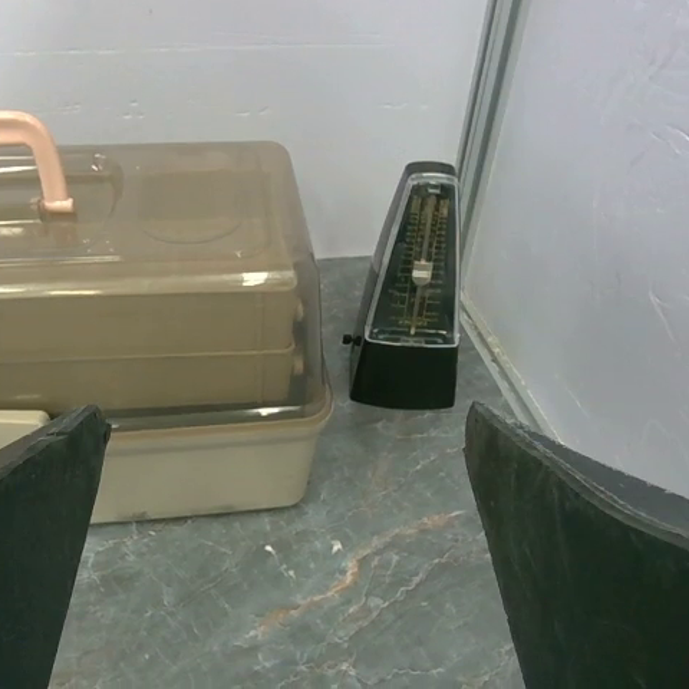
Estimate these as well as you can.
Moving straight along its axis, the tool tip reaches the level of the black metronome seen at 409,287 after 10.5 inches.
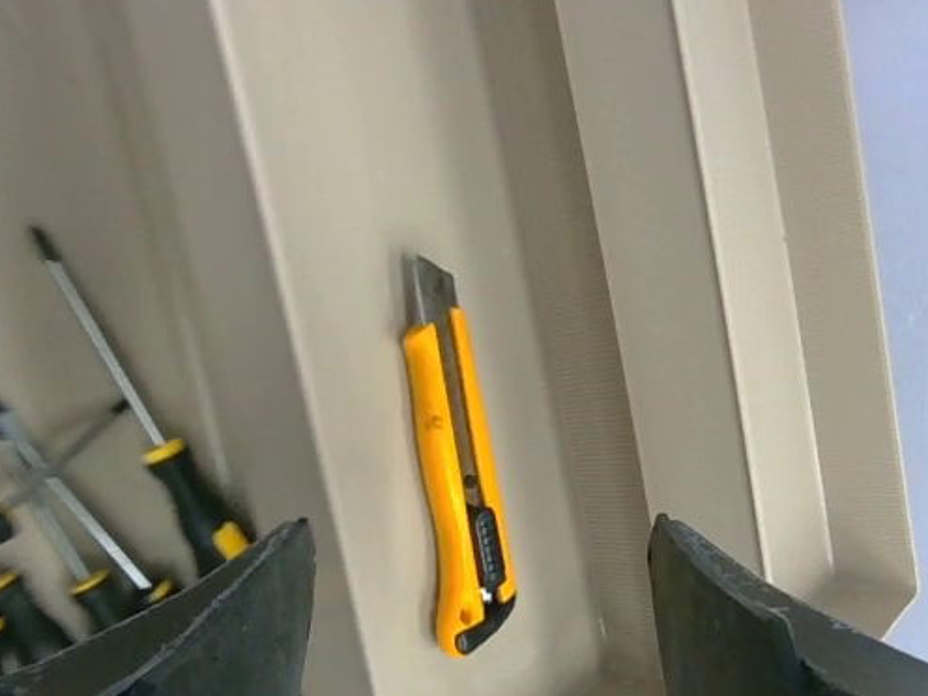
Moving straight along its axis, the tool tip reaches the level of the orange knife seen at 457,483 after 3.7 inches.
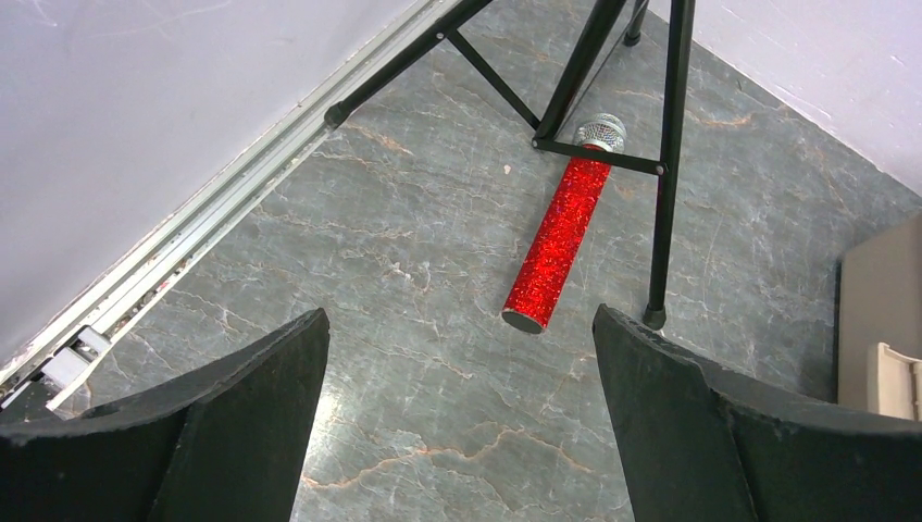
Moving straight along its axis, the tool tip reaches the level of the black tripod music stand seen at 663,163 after 7.2 inches.
